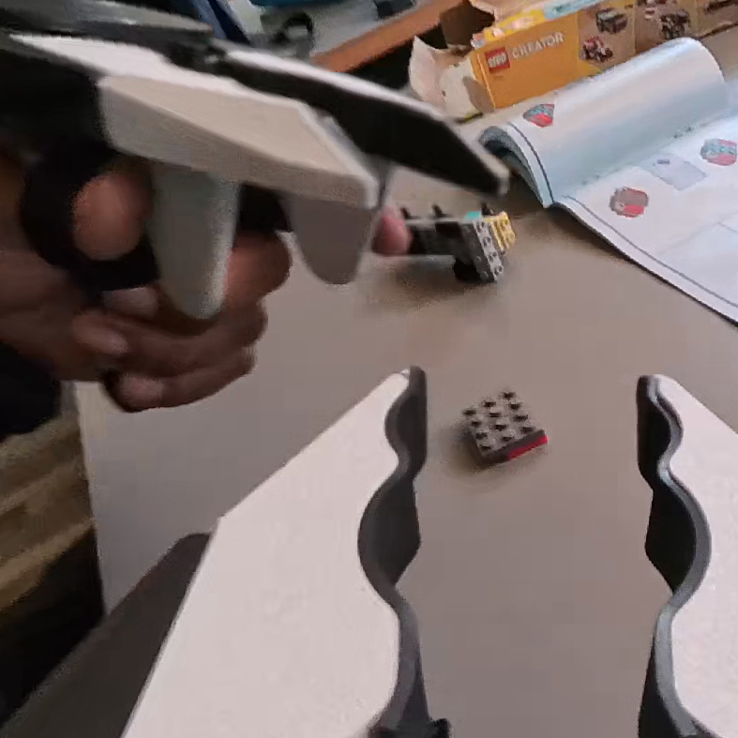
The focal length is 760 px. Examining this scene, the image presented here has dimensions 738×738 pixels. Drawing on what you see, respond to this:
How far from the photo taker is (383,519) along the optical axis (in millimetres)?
99

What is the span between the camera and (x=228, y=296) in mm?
258

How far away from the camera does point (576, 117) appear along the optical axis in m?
0.412

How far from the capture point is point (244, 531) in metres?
0.097

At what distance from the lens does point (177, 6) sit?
1.077 meters

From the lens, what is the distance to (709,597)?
0.250 feet

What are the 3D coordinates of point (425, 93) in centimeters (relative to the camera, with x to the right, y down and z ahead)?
(5.1, -20.4, 60.2)

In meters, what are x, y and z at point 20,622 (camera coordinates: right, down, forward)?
(-0.143, 0.112, 0.358)

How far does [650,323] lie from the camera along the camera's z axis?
0.965 feet

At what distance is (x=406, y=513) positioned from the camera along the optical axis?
10.6 centimetres

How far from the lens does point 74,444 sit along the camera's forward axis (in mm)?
2373
